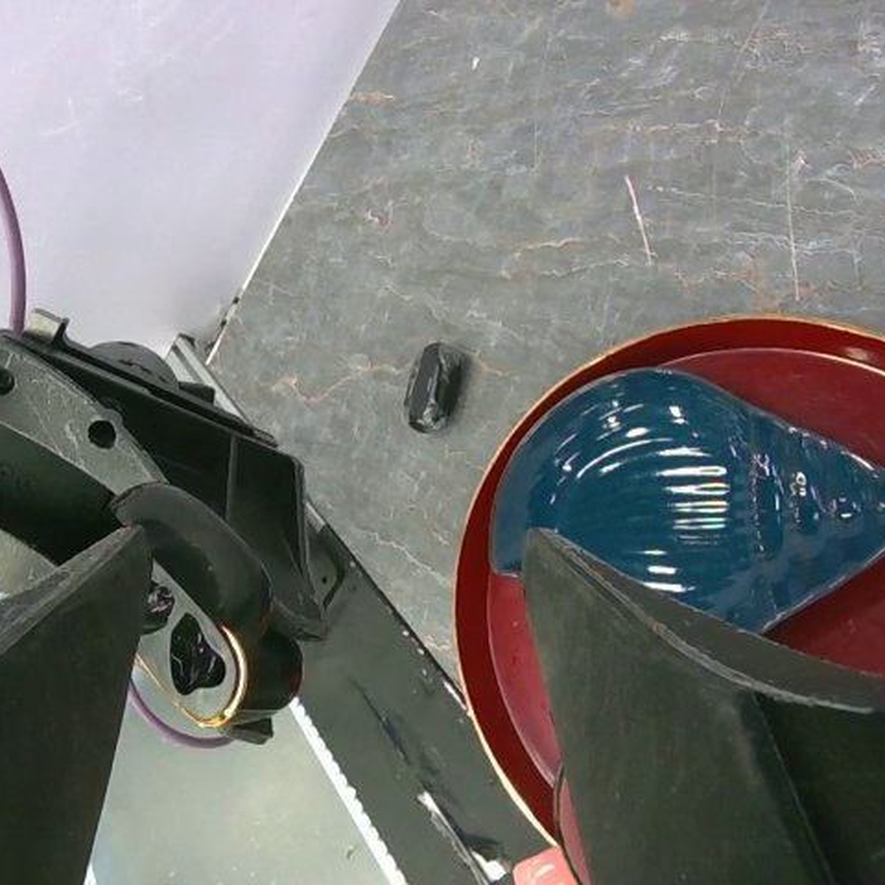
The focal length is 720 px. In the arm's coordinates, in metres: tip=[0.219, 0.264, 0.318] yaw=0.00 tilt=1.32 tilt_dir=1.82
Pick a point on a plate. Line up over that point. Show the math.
Plate: at (841, 382)
Going straight down, the gripper lands at: (772, 635)
Error right in the picture ≈ 0.056 m
Error up in the picture ≈ 0.116 m
Picture right, in the arm's axes = (cos(yaw), sin(yaw)) = (cos(0.00), sin(0.00)) = (1.000, 0.000)
Picture up, in the arm's axes = (-sin(yaw), cos(yaw)) = (0.000, 1.000)
Move = error right × picture right + error up × picture up = 0.056 × (1.000, 0.000) + 0.116 × (0.000, 1.000) = (0.056, 0.116) m
Goal = tip + move = (0.219, 0.264) + (0.056, 0.116) = (0.275, 0.380) m
Distance to move = √(0.056² + 0.116²) = 0.129 m
Lined up to begin with (within 0.02 m)? 0.129 ≥ 0.02, so no
